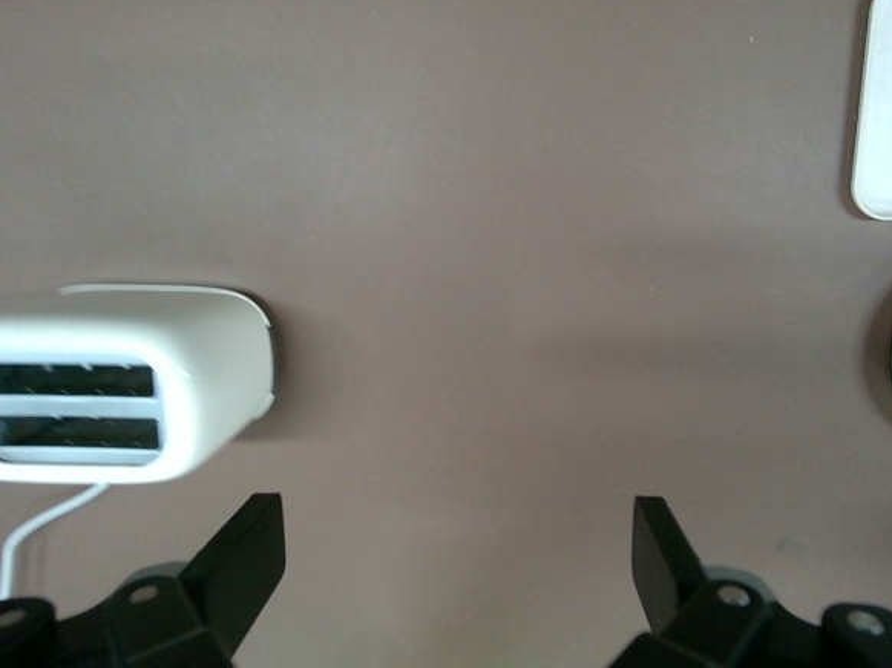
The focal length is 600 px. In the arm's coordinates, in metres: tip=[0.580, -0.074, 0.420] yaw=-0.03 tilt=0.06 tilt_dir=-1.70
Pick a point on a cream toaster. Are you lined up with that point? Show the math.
Cream toaster: pixel (132, 382)
Where the gripper would land: (487, 306)
Offset right in the image ≈ -0.278 m
Offset up in the image ≈ -0.037 m
Image right, in the arm's axes = (cos(yaw), sin(yaw)) = (cos(-0.03), sin(-0.03)) = (1.000, -0.030)
Image up, in the arm's axes = (-sin(yaw), cos(yaw)) = (0.030, 1.000)
Move = offset right * image right + offset up * image up = -0.278 * (1.000, -0.030) + (-0.037) * (0.030, 1.000) = (-0.279, -0.029) m
New position = tip + move = (0.580, -0.074) + (-0.279, -0.029) = (0.301, -0.103) m
Distance to move = sqrt((-0.279)^2 + (-0.029)^2) = 0.281 m
Lined up (within 0.02 m)? 0.281 >= 0.02, so no
